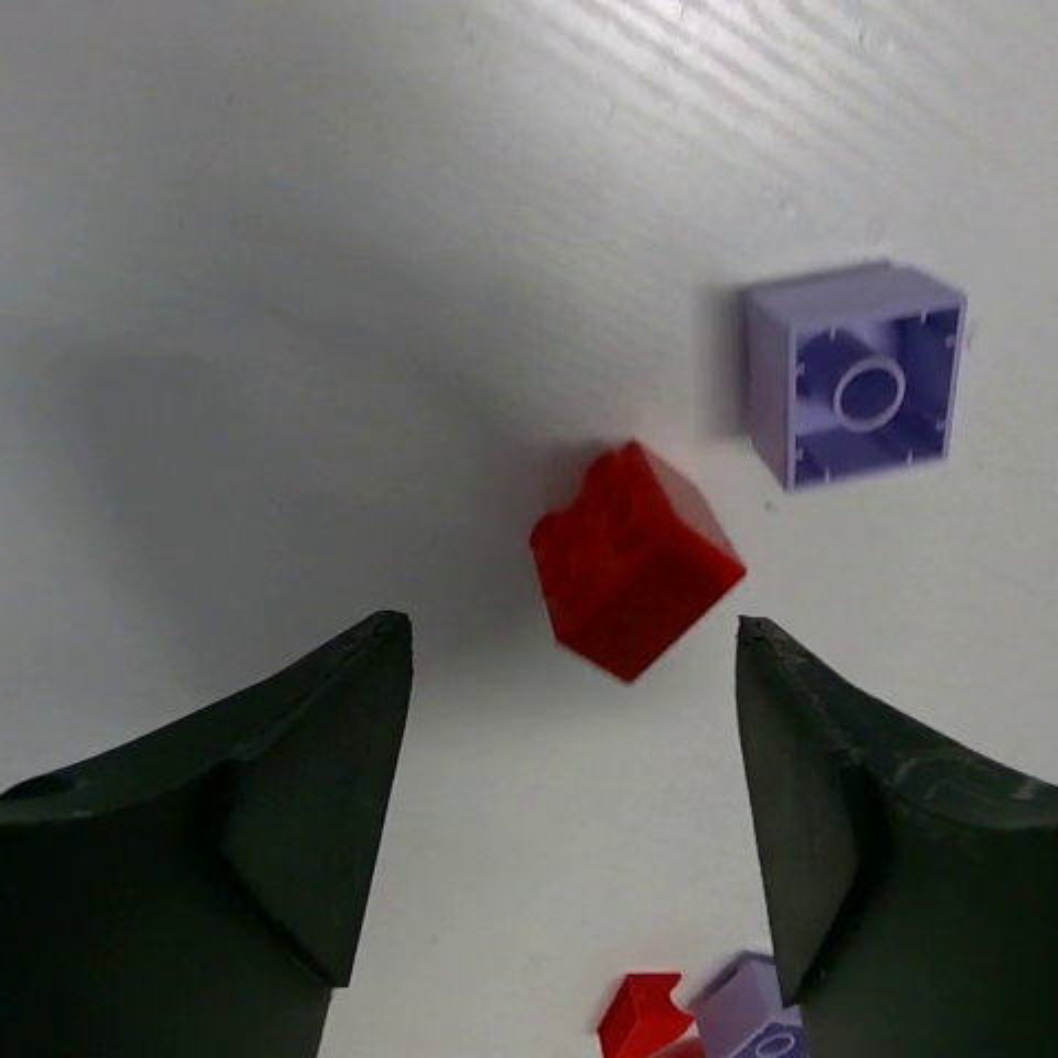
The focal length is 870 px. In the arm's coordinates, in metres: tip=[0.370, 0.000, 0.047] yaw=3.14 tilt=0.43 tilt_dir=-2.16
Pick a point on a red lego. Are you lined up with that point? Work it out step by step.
Red lego: pixel (633, 563)
Spot straight below the gripper: (563, 618)
Offset right in the picture ≈ 0.012 m
Offset up in the picture ≈ 0.011 m
Picture right, in the arm's axes = (cos(yaw), sin(yaw)) = (cos(3.14), sin(3.14)) = (-1.000, 0.002)
Picture up, in the arm's axes = (-sin(yaw), cos(yaw)) = (-0.002, -1.000)
Move = offset right * picture right + offset up * picture up = 0.012 * (-1.000, 0.002) + 0.011 * (-0.002, -1.000) = (-0.012, -0.011) m
Target = tip + move = (0.370, 0.000) + (-0.012, -0.011) = (0.358, -0.011) m
Length of the move = sqrt((-0.012)^2 + (-0.011)^2) = 0.016 m
Lined up (within 0.02 m)? 0.016 < 0.02, so yes
